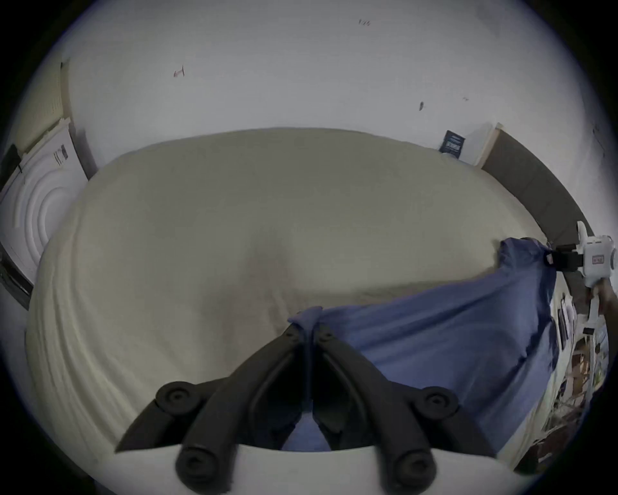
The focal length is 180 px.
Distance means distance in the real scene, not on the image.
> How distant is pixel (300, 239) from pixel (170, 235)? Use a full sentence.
A string stretched from pixel (170, 235) to pixel (300, 239) would measure 0.193 m.
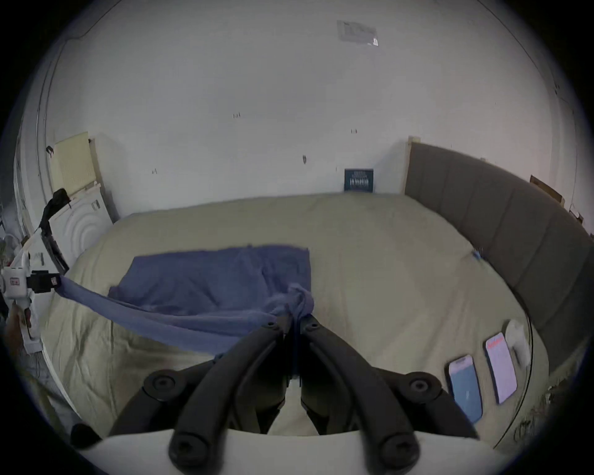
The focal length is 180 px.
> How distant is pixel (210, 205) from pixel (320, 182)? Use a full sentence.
A string stretched from pixel (320, 182) to pixel (210, 205) would measure 0.629 m.
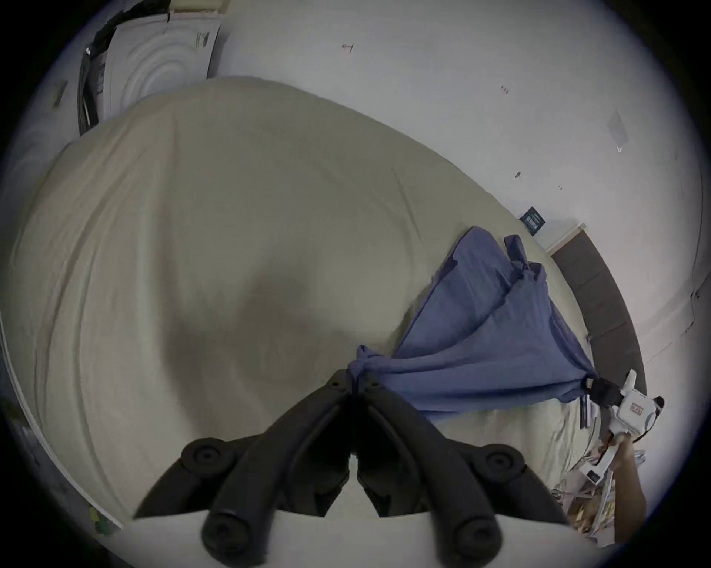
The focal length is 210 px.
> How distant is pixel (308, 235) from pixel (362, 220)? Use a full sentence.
A string stretched from pixel (362, 220) to pixel (308, 235) would measure 0.074 m.
